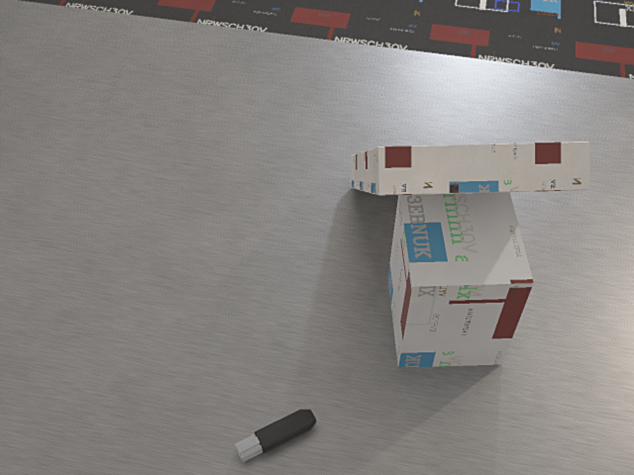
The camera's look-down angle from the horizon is 51 deg.
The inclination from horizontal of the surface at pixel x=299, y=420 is 1 deg.
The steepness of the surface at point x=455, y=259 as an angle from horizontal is 0 deg.
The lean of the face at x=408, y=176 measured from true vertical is 47 deg.
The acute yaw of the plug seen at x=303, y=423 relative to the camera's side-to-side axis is 28 deg.
